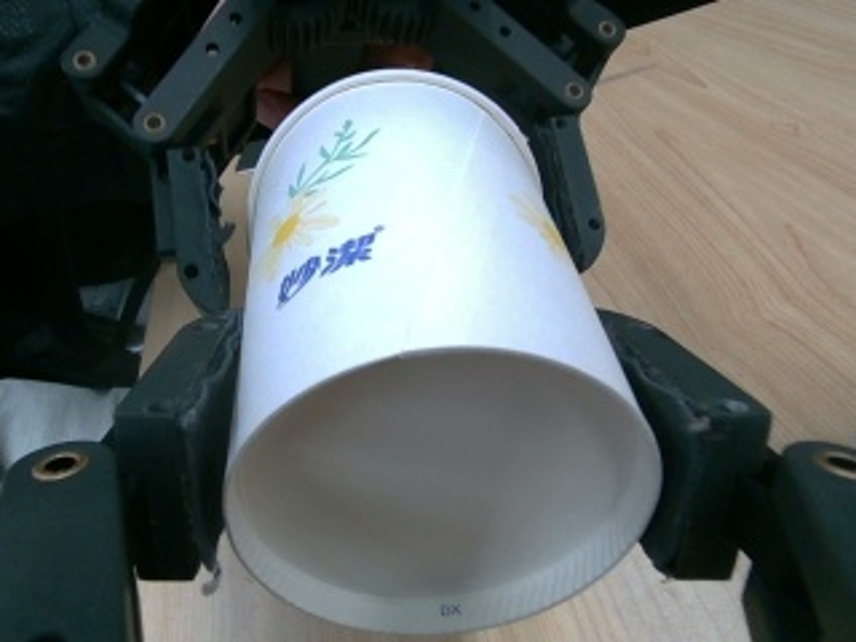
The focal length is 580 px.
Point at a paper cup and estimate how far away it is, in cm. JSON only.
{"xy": [442, 482], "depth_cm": 7.2}
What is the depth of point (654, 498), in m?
0.072
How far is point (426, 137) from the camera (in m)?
0.087
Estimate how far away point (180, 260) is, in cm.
13.0
